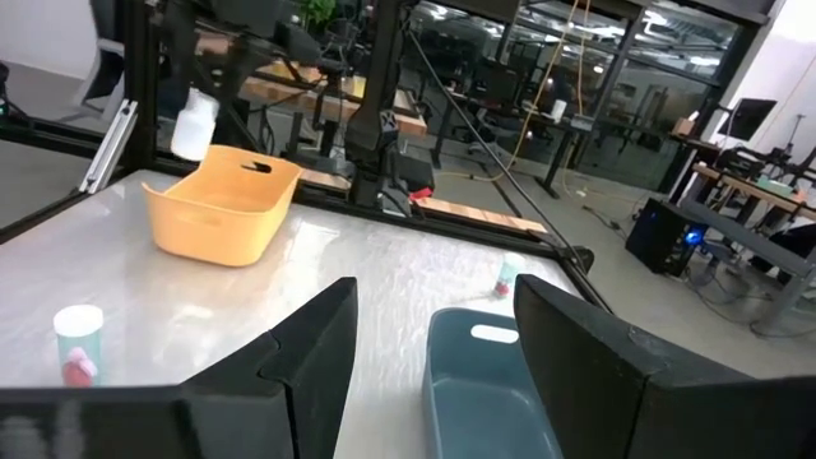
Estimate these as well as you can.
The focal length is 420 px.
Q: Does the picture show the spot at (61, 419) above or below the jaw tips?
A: below
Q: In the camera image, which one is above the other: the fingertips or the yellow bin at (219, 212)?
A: the yellow bin at (219, 212)
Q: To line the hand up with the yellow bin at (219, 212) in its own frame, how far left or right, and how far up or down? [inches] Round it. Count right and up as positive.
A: [-8, -3]
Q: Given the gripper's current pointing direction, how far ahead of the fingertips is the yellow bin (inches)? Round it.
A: 12
